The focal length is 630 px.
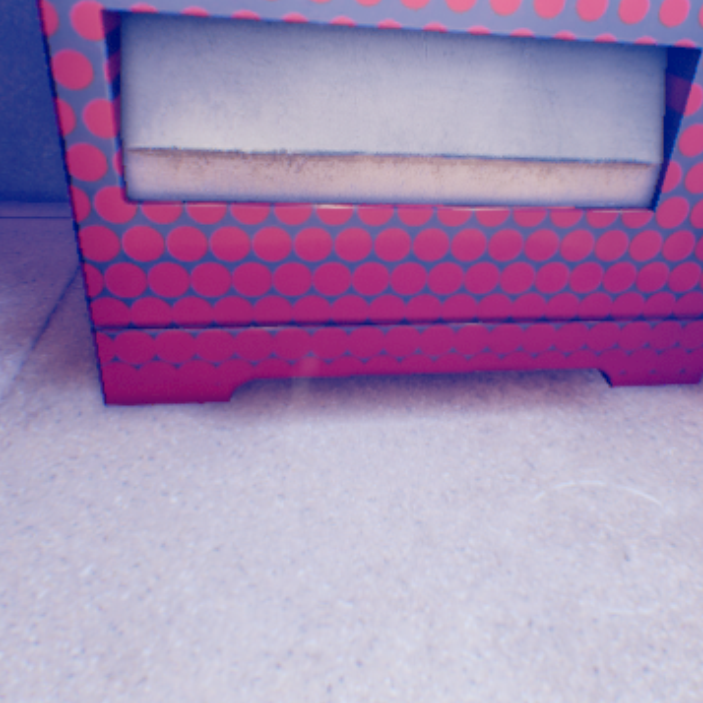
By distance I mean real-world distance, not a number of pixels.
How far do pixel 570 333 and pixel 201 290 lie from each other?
0.64 m

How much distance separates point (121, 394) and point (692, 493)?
36.8 inches

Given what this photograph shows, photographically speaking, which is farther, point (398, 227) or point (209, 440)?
point (209, 440)

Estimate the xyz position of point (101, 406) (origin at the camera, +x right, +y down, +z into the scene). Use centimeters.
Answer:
(-41, 8, 111)

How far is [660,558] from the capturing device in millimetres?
907

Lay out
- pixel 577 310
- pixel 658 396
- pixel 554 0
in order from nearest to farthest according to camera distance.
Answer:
pixel 554 0, pixel 577 310, pixel 658 396

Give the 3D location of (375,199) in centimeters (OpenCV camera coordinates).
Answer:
(4, -24, 94)

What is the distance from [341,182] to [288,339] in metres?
0.29

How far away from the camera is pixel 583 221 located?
979 millimetres

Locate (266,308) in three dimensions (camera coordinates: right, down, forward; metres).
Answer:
(-0.13, -0.08, 1.02)

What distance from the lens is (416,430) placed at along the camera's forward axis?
109cm

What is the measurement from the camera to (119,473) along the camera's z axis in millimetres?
1000

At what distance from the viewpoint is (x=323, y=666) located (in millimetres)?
786

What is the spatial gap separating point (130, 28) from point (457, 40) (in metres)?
0.46

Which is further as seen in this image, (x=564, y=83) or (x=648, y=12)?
(x=564, y=83)

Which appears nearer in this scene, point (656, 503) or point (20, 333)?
point (656, 503)

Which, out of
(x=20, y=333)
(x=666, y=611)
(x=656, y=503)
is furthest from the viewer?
(x=20, y=333)

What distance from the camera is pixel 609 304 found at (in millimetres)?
1085

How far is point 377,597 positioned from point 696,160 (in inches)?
31.4

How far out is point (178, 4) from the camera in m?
0.75

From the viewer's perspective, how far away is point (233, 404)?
3.70ft

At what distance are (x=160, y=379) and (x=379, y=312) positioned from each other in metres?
0.38

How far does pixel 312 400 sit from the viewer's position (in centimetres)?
114
